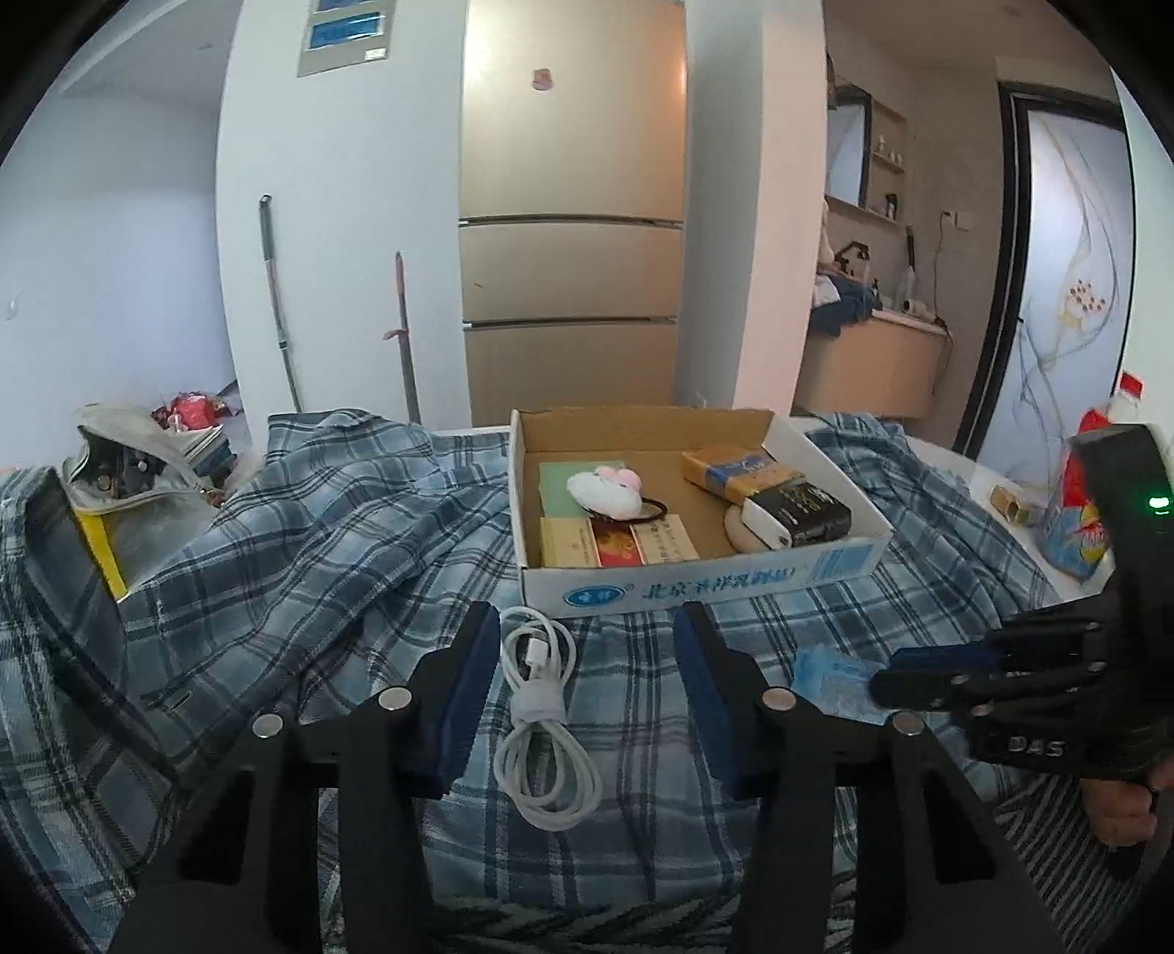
Operator: From where the camera sits, is the white plush toy farther or closer than the cardboard box at (x=650, y=439)?
Robot: closer
Operator: When the blue plaid cloth at (x=348, y=564) is the comparison point, does the cardboard box at (x=650, y=439) sit closer to the camera or farther from it?
Robot: farther
Operator: Which way, left or right, should the blue plaid cloth at (x=348, y=564) be dragged across the image to reach the cardboard box at (x=650, y=439)?
Robot: right
Operator: Pretend the robot grabs the white plush toy and brings it to the blue plaid cloth at (x=348, y=564). Does the gripper carry it left or right in the frame?
Robot: left
